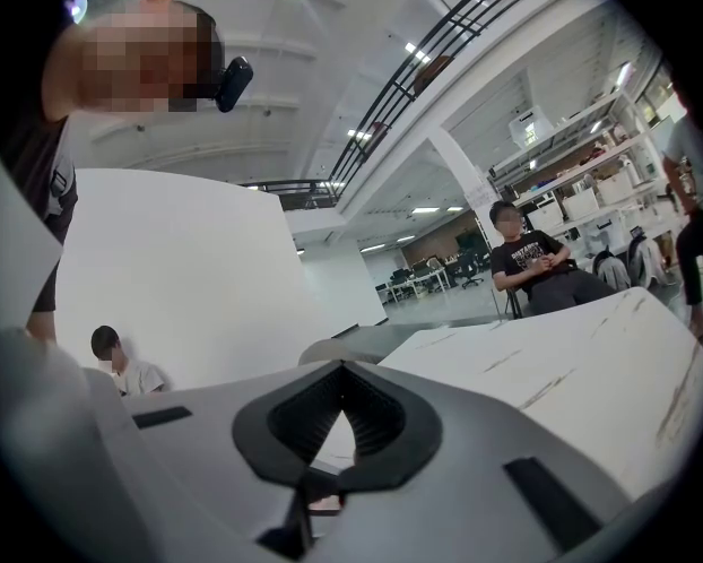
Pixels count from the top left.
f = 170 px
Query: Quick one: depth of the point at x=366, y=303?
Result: 4.65 m
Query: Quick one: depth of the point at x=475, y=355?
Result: 0.31 m
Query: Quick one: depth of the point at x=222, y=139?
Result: 3.20 m
